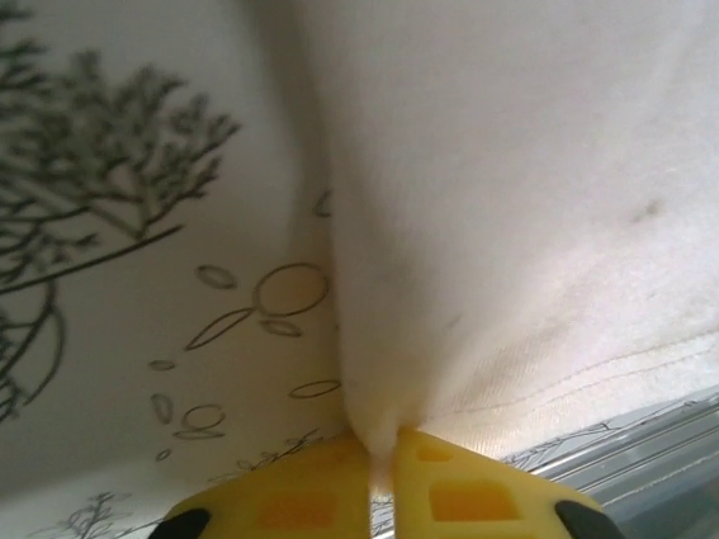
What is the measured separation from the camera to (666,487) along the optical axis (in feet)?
0.81

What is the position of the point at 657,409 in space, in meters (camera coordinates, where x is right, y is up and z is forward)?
(0.093, -0.043, 0.150)

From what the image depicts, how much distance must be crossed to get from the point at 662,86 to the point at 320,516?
0.07 m

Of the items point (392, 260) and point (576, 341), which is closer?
point (392, 260)

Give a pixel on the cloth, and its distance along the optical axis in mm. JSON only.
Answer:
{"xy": [533, 193], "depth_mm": 62}

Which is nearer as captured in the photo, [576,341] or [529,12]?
[529,12]

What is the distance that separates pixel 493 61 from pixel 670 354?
98mm

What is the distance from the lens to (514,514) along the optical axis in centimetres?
6.2

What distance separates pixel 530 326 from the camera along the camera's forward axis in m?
0.08

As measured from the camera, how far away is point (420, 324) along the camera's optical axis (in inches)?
2.80

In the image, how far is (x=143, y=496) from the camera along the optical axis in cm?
7.9

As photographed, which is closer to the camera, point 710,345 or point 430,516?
point 430,516

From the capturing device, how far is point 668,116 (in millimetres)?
60

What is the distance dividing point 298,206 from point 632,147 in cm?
4.3

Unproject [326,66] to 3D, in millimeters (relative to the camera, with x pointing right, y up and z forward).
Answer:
(-3, 18, 43)

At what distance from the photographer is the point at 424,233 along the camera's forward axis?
0.06m

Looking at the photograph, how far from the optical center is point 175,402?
67 millimetres
